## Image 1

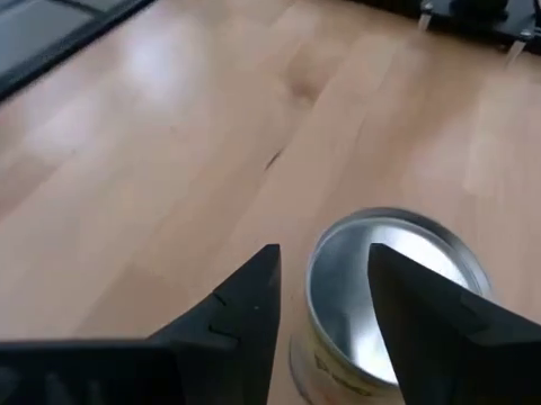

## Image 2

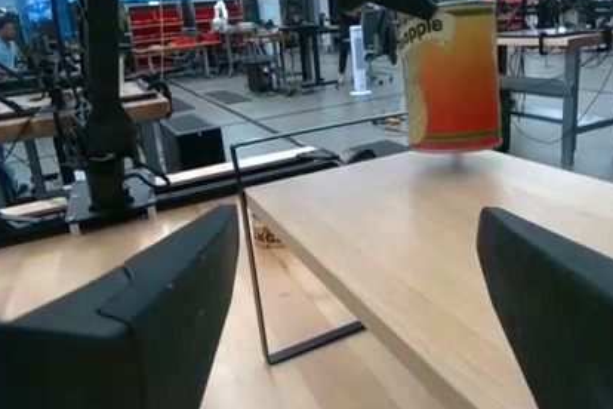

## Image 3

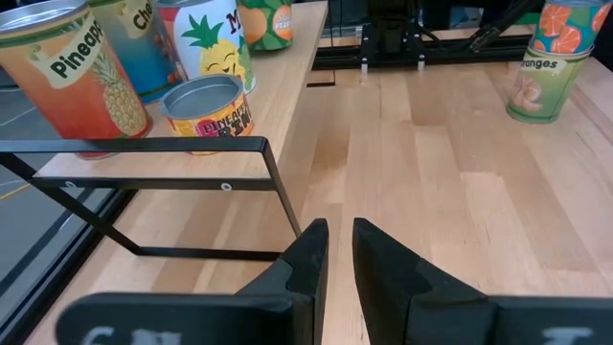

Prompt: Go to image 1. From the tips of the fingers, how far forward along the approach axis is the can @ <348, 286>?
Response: 18 mm

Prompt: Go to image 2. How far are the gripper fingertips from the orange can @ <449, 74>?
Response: 242 mm

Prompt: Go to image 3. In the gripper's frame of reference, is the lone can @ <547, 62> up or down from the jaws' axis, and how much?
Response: 57 mm up

